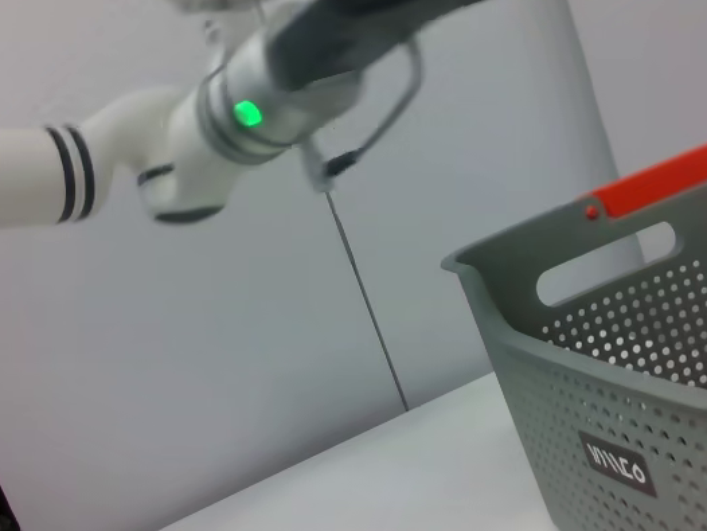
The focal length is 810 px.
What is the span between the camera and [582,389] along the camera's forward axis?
0.39 meters

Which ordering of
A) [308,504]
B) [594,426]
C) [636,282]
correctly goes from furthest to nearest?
[308,504] > [636,282] > [594,426]

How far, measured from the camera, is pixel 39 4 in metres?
0.75

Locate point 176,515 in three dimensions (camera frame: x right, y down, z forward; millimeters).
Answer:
(-178, 252, 818)

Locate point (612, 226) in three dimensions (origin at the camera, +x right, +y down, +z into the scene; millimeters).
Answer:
(185, -28, 588)

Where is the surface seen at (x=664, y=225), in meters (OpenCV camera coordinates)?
(0.330, -0.043, 0.876)

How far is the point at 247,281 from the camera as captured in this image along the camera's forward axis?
0.82 metres

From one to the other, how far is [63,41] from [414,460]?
1.643 ft

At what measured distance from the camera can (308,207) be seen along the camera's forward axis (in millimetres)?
833

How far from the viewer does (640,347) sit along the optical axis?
59.5 centimetres

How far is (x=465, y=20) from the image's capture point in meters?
0.85

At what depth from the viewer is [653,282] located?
0.60 metres

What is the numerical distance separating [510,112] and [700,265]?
33.2cm

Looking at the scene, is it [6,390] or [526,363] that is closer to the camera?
[526,363]

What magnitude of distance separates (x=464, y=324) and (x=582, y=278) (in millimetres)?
144

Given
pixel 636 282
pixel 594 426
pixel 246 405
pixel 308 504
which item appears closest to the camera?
pixel 594 426

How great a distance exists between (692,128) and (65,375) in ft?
2.07

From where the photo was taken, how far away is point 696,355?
0.60 meters

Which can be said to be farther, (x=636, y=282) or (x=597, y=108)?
(x=597, y=108)

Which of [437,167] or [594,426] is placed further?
[437,167]

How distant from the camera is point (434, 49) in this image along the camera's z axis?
0.85 metres

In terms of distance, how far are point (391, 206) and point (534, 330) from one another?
311mm

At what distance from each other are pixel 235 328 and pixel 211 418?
95mm
